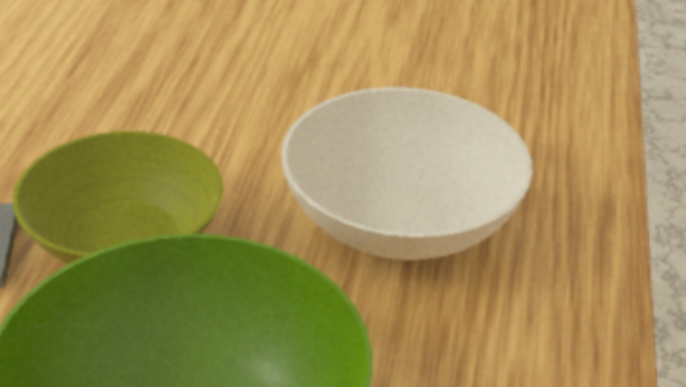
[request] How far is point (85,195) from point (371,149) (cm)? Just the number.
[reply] 20
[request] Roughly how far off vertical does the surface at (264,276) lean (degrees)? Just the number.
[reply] 21
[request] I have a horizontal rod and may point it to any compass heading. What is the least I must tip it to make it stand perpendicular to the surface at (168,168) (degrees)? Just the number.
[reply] 34
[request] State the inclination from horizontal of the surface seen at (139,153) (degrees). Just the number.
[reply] 62
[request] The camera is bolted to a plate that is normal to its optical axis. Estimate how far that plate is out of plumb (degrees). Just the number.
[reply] 38
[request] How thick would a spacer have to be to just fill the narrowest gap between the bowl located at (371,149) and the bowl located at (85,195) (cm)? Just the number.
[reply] 4
